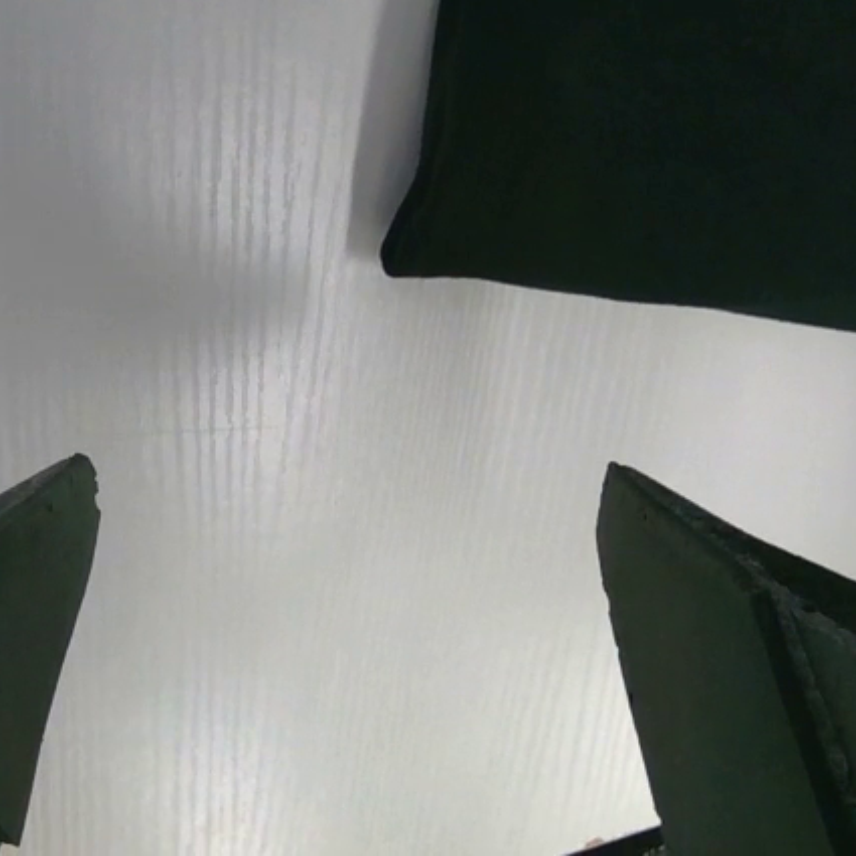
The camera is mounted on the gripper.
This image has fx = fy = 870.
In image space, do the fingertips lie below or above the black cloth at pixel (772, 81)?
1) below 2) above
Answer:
1
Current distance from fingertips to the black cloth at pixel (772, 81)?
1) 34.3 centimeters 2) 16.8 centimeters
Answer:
2
